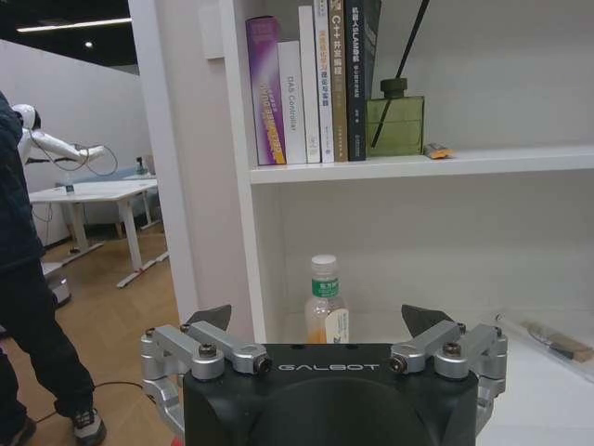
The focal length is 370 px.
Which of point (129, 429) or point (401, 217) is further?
point (129, 429)

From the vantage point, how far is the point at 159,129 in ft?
2.410

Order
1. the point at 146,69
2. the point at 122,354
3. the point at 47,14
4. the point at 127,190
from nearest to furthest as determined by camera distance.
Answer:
the point at 146,69
the point at 122,354
the point at 127,190
the point at 47,14

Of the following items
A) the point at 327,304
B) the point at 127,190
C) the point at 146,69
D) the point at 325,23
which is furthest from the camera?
the point at 127,190

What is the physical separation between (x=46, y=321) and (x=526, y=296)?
147.2cm

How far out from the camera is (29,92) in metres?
3.550

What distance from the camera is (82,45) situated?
5.090 meters

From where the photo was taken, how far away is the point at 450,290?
2.508 feet

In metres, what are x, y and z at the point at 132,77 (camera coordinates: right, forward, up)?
(-2.253, 4.917, 2.038)

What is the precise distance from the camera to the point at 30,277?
47.93 inches

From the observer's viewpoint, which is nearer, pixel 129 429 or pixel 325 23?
pixel 325 23

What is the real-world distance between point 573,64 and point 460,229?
1.115 feet

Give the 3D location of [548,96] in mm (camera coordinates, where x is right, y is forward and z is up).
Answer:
(445, 648, 236)

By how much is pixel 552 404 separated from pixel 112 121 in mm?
5113

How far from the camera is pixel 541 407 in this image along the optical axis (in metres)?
0.514

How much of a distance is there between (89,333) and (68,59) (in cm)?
325.4

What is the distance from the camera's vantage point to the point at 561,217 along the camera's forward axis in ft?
2.306

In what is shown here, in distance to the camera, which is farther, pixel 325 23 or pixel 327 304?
pixel 327 304

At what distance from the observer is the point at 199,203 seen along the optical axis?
0.776 meters

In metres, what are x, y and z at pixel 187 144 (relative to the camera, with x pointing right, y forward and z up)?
(-0.226, 0.744, 0.171)

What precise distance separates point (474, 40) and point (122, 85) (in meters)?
5.146

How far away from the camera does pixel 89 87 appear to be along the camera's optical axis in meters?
4.253

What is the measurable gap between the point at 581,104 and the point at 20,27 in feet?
21.704
